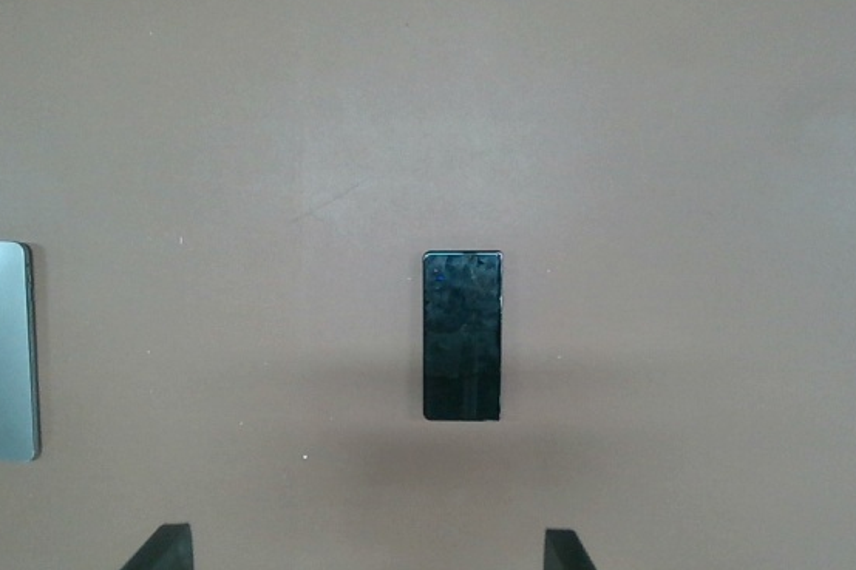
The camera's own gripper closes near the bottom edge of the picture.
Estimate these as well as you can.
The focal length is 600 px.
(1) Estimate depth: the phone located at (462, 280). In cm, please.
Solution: 53.8 cm
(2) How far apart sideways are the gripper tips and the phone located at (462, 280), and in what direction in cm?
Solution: right 5.9 cm
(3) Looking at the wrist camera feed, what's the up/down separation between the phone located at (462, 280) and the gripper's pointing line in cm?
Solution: up 5.6 cm
